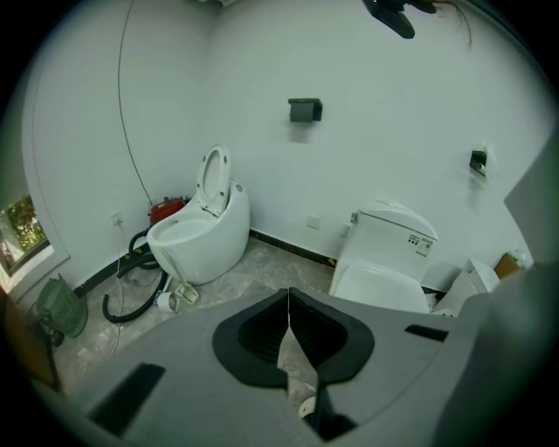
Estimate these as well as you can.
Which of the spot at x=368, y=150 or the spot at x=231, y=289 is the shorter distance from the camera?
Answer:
spot at x=368, y=150
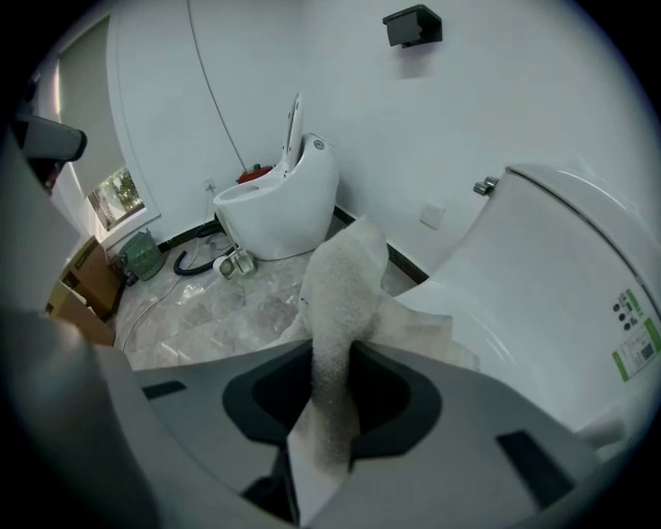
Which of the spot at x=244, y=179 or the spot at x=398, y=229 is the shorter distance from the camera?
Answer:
spot at x=398, y=229
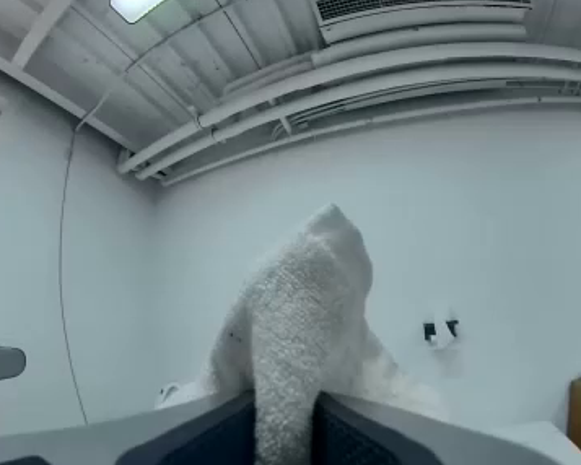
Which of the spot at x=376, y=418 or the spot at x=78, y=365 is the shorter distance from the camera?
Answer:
spot at x=376, y=418
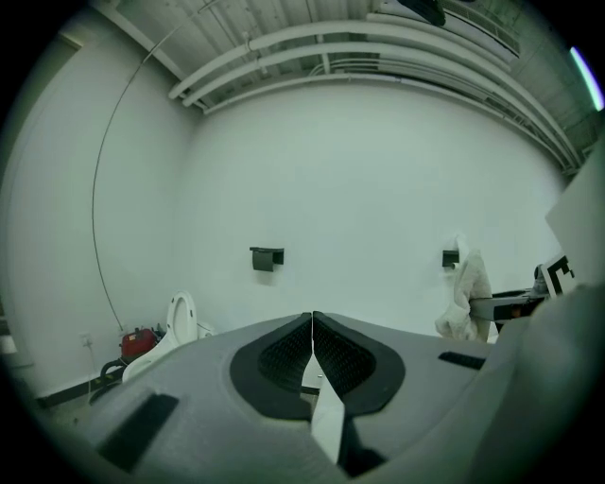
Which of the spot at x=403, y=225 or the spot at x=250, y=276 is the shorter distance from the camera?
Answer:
spot at x=403, y=225
